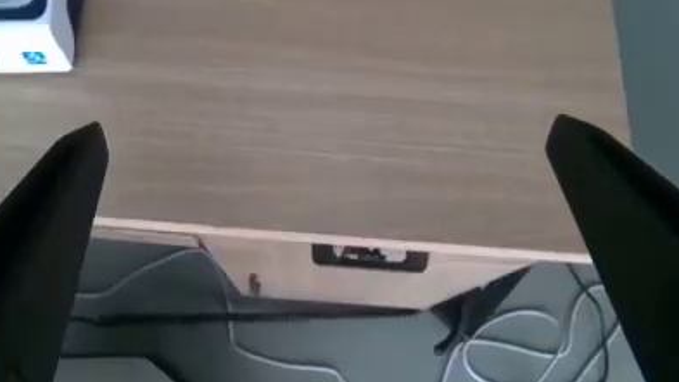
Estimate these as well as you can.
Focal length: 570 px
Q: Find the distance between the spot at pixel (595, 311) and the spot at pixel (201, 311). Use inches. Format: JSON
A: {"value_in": 31.6}
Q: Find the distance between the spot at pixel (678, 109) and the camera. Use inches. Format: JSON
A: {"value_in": 52.5}
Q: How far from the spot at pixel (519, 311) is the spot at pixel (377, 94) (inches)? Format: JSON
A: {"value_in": 33.9}
